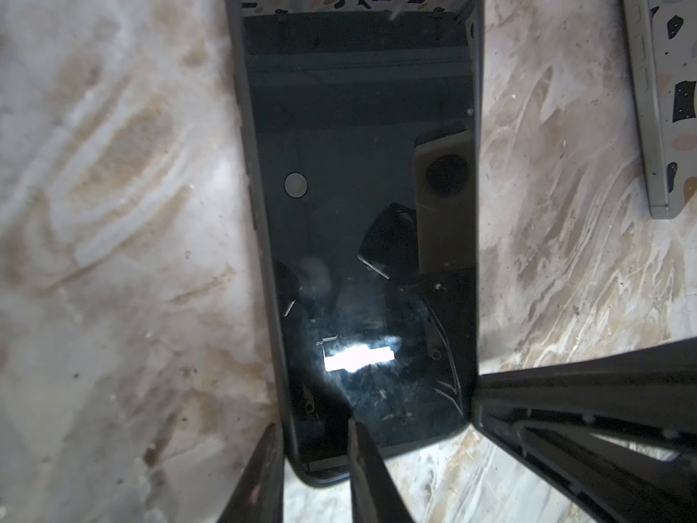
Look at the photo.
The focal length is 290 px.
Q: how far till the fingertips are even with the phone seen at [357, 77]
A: Roughly 0.038 metres.
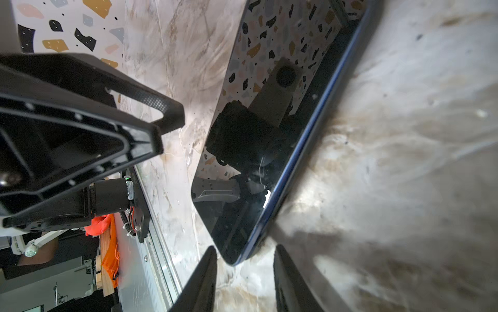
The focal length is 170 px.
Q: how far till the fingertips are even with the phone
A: Roughly 0.027 metres.
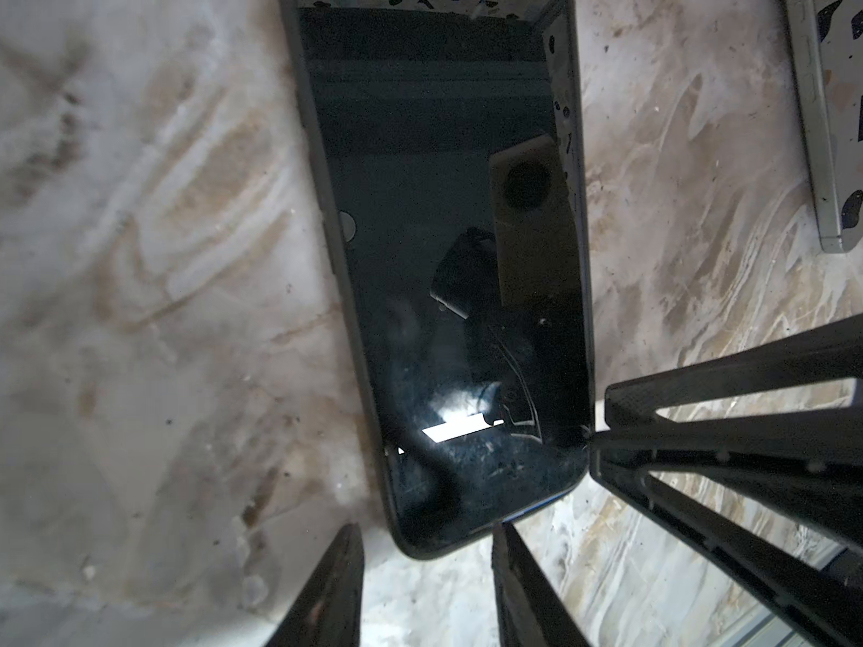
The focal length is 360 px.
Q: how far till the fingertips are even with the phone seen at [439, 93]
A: Roughly 0.050 metres.
